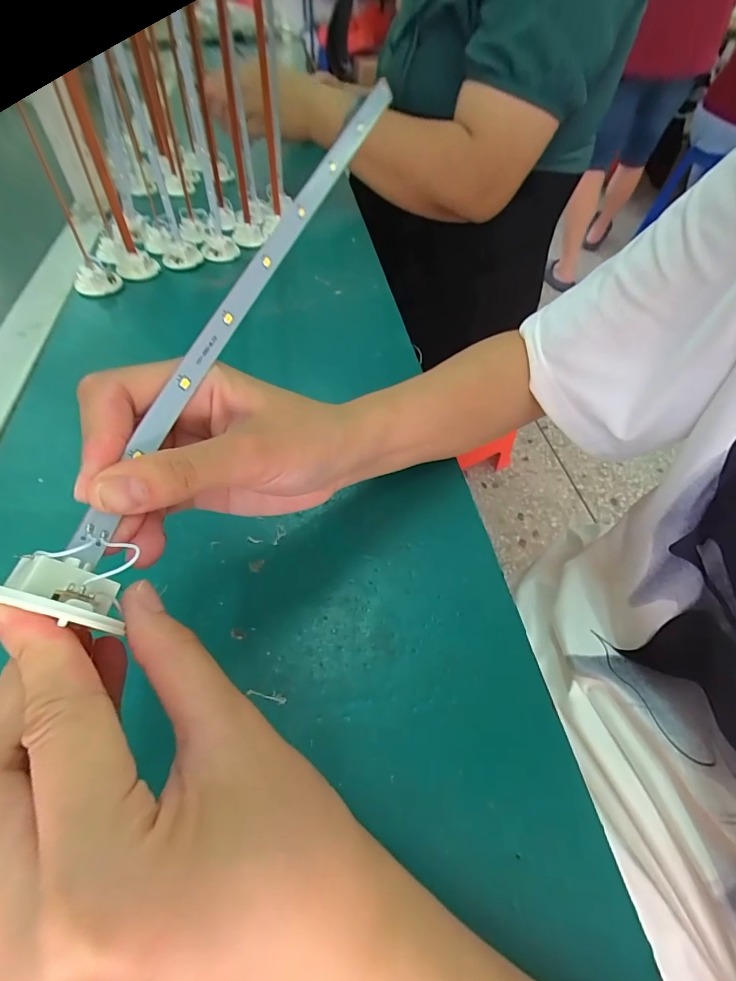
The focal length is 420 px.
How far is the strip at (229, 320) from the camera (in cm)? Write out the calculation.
Opposite edges: (382, 80), (77, 557)
Real span ≈ 24.0 cm
Span in pixels = sqrt((382 - 77)^2 + (557 - 80)^2) = 566 px
Depth = focal length * real span / span in pixels = 420 * 24.0 / 566 = 17.8 cm
